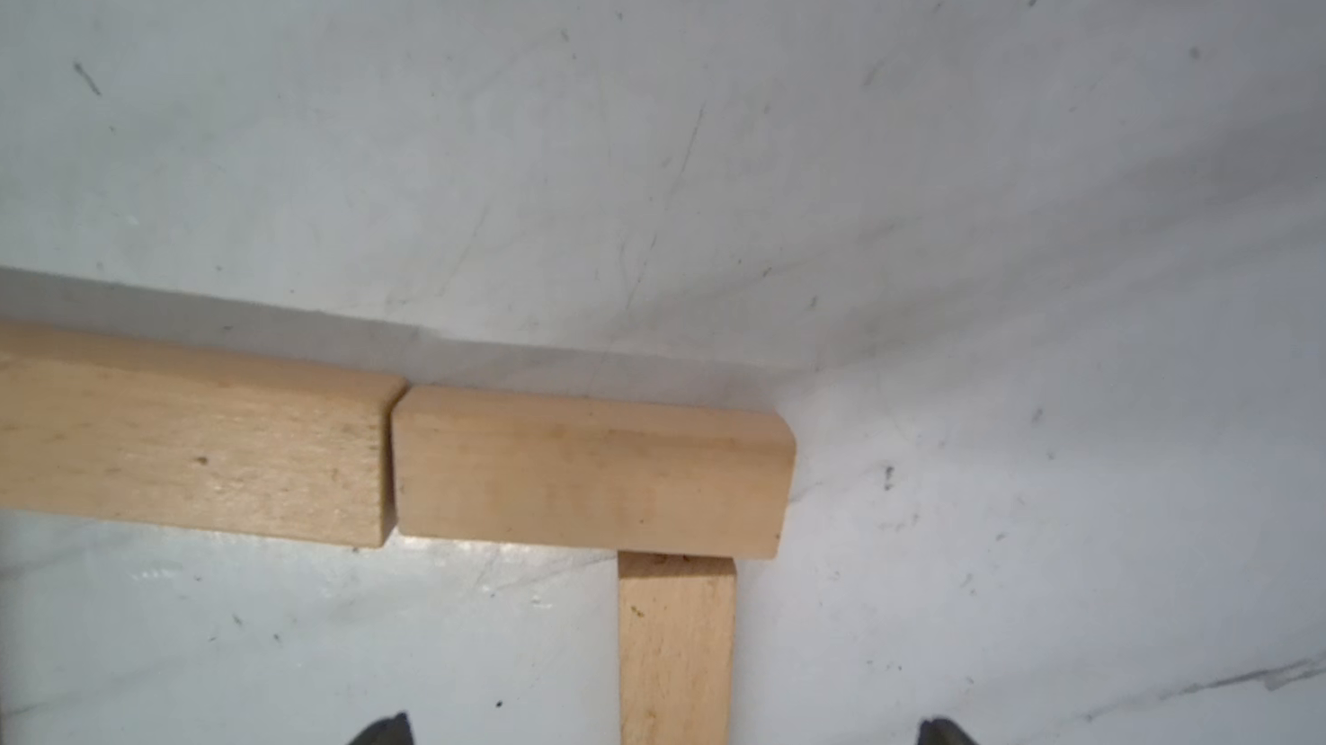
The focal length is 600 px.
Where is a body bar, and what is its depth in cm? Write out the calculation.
Location: (589, 473)
Endpoints: (393, 459), (790, 486)
Apparent span = sqrt((790 - 393)^2 + (486 - 459)^2) = 398 px
Real span ≈ 7.5 cm
Depth = focal length * real span / apparent span = 600 * 7.5 / 398 = 11.3 cm
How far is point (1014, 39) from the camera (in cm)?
10.6
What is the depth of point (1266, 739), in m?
0.17
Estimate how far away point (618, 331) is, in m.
0.12
